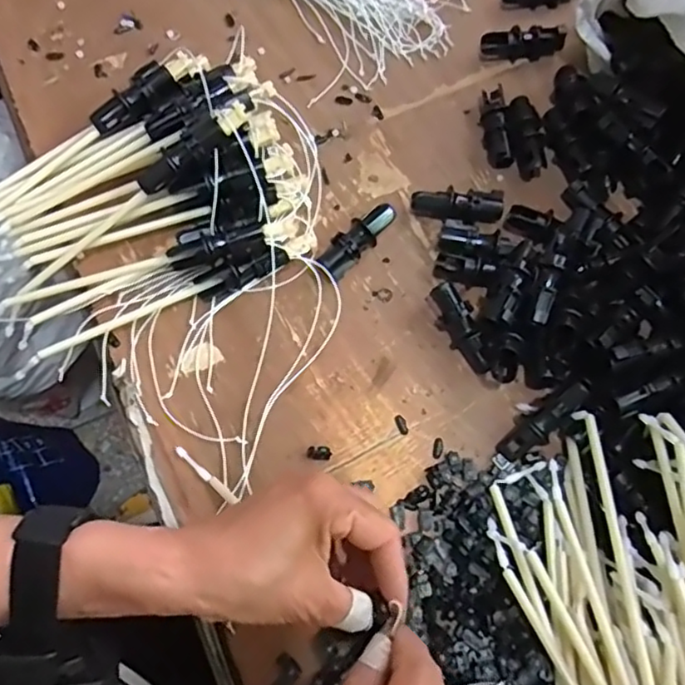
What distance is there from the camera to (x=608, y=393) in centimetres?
39.5

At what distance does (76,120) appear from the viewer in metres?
0.49

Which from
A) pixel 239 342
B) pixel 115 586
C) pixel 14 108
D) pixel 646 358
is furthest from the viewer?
pixel 14 108

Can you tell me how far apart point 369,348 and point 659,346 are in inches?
7.38

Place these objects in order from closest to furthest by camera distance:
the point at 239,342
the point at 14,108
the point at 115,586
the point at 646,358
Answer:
the point at 115,586, the point at 646,358, the point at 239,342, the point at 14,108

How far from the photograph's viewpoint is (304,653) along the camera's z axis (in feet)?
1.22

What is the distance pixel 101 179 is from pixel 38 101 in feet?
0.38

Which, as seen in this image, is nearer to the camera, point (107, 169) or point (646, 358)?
point (646, 358)

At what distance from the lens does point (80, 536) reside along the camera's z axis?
276 millimetres

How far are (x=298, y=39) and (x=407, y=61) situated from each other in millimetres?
93

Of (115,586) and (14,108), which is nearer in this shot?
(115,586)

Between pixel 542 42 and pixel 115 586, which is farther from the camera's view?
pixel 542 42

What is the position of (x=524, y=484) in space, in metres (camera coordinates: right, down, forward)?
(0.119, 0.092, 0.407)

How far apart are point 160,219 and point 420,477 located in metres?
0.26

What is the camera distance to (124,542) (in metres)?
0.28

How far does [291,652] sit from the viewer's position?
371 millimetres

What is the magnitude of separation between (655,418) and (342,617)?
0.23 meters

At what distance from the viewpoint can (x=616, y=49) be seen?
484mm

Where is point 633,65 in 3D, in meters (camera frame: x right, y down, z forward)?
(0.215, -0.205, 0.460)

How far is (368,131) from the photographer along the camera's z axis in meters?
0.50

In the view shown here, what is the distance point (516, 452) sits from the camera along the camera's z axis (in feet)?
1.35

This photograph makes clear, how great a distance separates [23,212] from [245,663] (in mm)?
333

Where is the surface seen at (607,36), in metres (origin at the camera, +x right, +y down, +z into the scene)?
(0.210, -0.243, 0.495)
